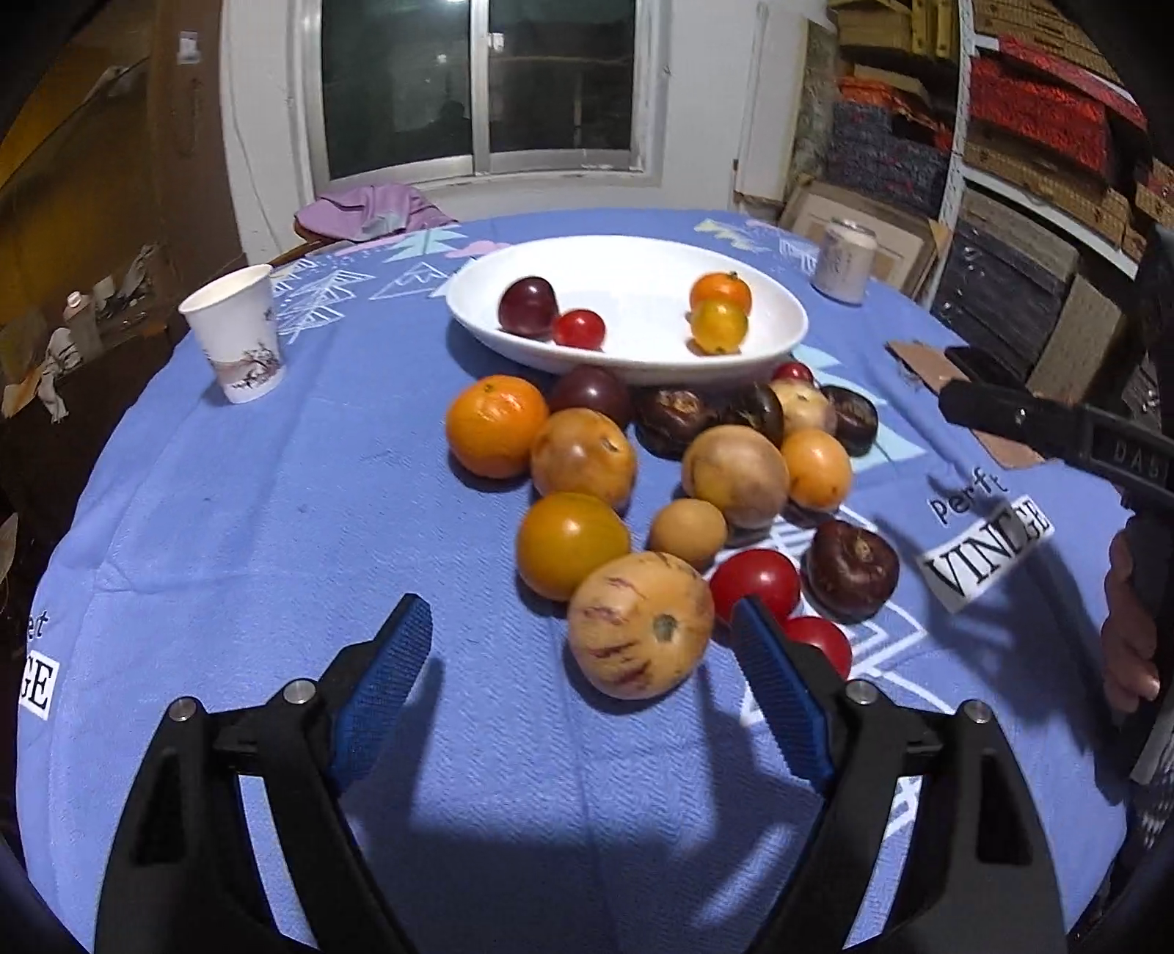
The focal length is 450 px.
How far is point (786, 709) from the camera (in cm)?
7.4
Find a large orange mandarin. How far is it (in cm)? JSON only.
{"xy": [497, 426], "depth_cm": 18.2}
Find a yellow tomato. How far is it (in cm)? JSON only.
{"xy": [573, 544], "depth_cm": 14.0}
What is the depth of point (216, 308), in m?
0.20
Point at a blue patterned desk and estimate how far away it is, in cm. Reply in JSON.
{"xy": [243, 529], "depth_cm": 17.3}
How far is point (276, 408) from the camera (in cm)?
24.5
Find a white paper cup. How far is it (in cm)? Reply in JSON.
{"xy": [235, 342], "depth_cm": 22.3}
